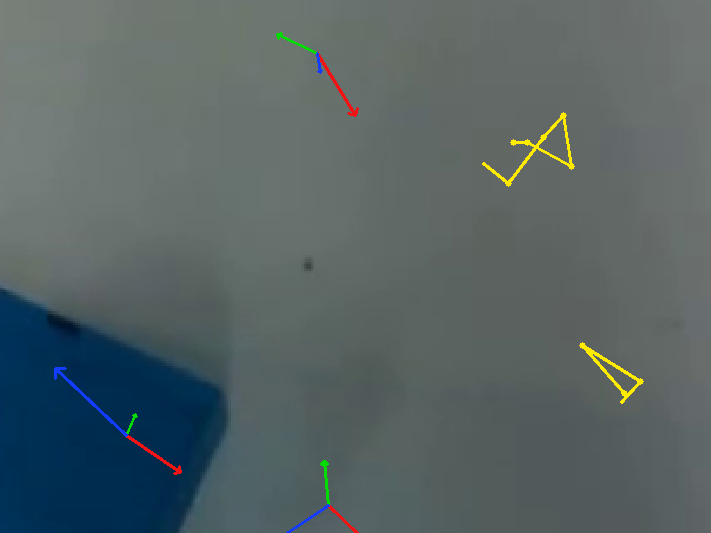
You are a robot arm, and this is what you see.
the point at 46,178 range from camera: 33.2 centimeters.
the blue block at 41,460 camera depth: 27.1 centimeters.
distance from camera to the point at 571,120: 33.6 centimeters.
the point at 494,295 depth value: 32.9 centimeters.
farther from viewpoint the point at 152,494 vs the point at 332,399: The point at 332,399.
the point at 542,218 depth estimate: 33.3 centimeters.
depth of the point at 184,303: 32.8 centimeters.
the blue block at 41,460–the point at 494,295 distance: 10.4 centimeters.
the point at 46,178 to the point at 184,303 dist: 3.9 centimeters.
